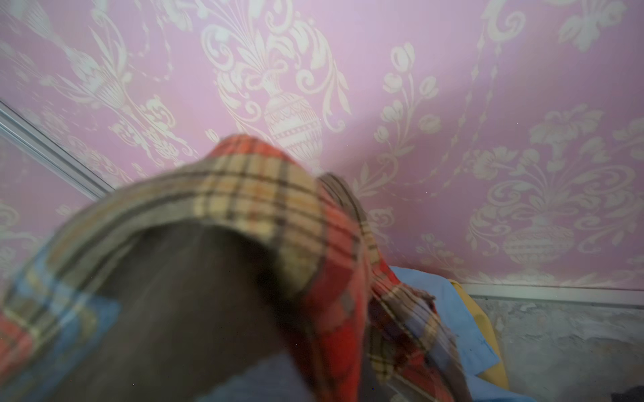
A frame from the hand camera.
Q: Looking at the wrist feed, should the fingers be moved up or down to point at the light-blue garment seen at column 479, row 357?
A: Down
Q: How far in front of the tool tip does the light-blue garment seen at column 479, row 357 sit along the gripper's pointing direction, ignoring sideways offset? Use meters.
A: About 0.138 m
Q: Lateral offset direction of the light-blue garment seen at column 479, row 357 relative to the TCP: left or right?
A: Right
